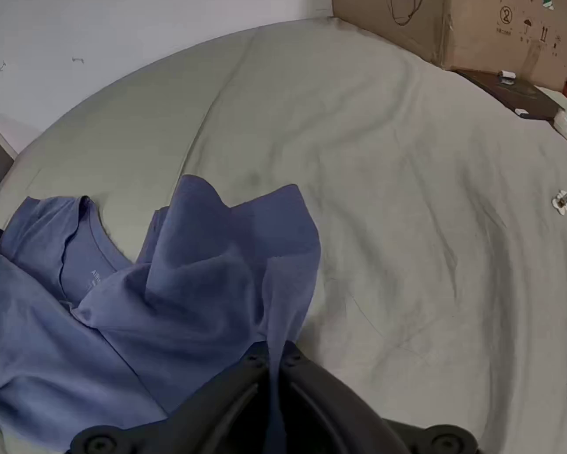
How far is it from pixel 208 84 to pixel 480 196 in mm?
420

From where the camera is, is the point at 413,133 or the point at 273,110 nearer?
the point at 413,133

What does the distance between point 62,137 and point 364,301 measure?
2.563 feet

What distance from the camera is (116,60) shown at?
2.092 ft

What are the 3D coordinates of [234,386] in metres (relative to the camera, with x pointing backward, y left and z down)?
(-0.069, 0.016, 0.052)

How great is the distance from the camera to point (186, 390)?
11.9cm

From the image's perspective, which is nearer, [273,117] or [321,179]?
[321,179]

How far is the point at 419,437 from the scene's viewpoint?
44mm

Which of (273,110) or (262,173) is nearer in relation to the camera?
(262,173)

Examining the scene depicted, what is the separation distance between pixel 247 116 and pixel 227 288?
0.693 feet

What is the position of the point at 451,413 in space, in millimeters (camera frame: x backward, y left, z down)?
(-90, -94, 99)

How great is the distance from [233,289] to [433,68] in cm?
46.4

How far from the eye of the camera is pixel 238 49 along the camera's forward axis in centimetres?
49.4

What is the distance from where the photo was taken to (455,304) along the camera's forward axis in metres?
0.125

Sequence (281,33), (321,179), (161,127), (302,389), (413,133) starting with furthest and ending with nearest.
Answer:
(281,33)
(161,127)
(413,133)
(321,179)
(302,389)

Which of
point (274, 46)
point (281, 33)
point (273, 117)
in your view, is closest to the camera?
point (273, 117)

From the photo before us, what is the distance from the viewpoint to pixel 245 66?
39.9 centimetres

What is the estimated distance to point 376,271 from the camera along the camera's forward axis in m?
0.147

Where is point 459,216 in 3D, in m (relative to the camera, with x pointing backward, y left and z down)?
(-0.159, -0.134, -0.010)

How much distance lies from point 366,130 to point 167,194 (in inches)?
7.99

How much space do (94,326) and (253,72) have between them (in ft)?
1.365

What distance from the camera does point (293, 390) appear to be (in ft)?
0.235

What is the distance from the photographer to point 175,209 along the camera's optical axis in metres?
0.153
